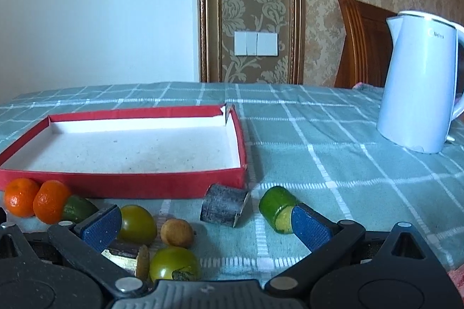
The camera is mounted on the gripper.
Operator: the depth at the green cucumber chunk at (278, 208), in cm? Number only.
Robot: 20.4
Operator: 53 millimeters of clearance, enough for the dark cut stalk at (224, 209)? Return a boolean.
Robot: True
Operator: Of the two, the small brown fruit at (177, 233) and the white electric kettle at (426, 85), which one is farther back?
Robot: white electric kettle
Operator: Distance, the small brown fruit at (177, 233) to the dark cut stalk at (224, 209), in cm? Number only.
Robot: 4.3
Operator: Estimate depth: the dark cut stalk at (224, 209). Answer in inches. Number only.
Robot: 8.1
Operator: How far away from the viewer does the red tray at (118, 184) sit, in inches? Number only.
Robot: 9.5
